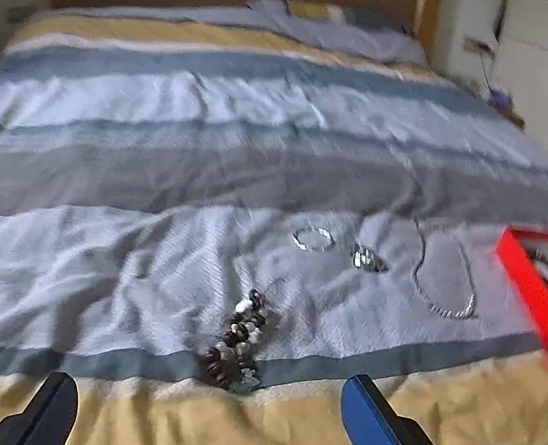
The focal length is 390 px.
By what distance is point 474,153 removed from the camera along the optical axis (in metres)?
0.716

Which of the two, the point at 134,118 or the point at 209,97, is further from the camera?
the point at 209,97

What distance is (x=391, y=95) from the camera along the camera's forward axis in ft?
3.237

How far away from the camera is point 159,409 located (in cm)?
21.1

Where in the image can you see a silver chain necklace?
(445,279)

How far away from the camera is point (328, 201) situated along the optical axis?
448mm

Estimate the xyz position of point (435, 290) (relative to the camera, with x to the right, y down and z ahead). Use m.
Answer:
(0.160, 0.061, 0.353)

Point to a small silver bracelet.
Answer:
(312, 240)

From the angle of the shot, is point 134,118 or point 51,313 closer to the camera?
point 51,313

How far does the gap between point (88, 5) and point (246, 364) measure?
1.814 m

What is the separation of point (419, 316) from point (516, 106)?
80.69 inches

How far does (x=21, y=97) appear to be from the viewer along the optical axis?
2.196ft

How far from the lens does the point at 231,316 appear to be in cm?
28.5

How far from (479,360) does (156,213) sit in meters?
0.338

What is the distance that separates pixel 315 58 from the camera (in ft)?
4.128

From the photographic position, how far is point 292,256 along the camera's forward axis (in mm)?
357

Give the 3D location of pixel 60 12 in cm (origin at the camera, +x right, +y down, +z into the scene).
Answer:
(-77.6, -85.9, 118.9)

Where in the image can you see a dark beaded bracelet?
(240, 342)

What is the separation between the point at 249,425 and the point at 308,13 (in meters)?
1.723

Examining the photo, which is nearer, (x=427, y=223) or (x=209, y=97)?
(x=427, y=223)
